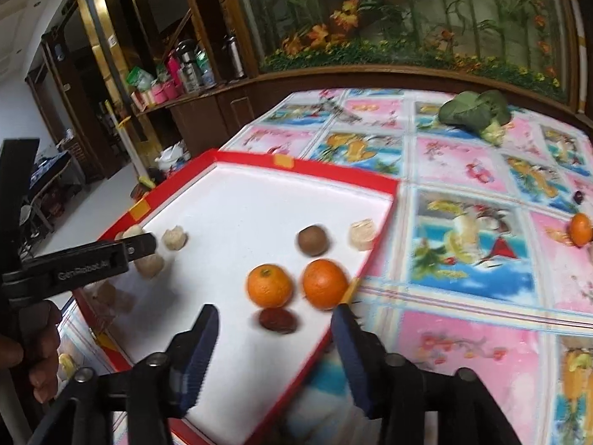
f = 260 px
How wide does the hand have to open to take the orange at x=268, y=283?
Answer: 1.2 inches
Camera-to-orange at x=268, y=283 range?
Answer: 6.3 inches
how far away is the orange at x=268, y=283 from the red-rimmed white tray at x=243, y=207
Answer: 4.9 inches
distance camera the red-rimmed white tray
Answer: 10.4 inches
